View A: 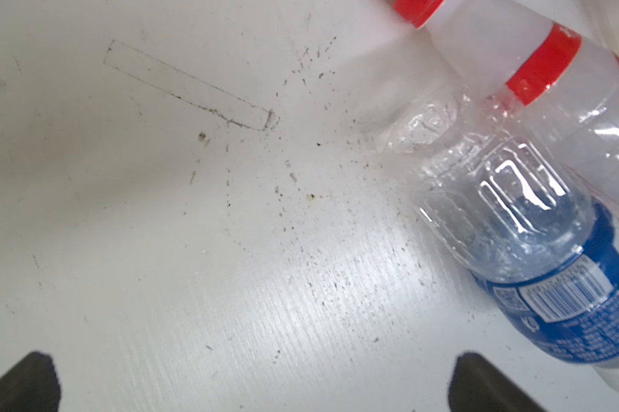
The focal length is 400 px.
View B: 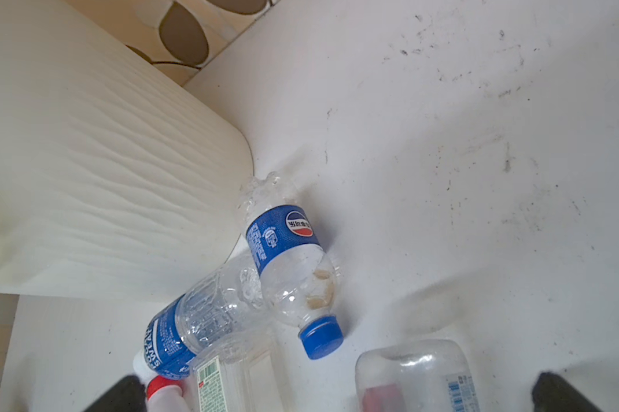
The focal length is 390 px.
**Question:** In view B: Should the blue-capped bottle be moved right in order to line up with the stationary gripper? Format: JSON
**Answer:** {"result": true}

